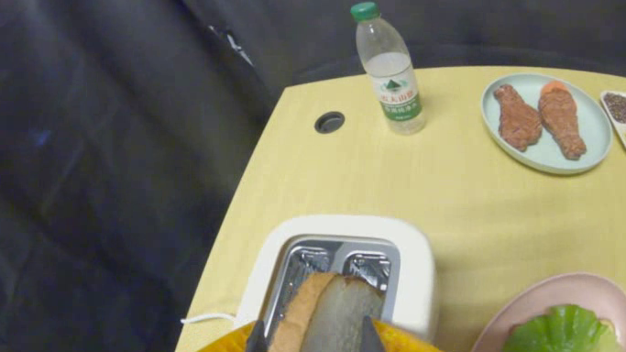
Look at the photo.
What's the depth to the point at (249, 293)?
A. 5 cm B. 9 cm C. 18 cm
C
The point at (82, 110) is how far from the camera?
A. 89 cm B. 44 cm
B
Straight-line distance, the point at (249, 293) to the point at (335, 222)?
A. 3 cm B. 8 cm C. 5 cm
B
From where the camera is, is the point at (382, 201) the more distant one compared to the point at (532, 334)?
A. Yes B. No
A
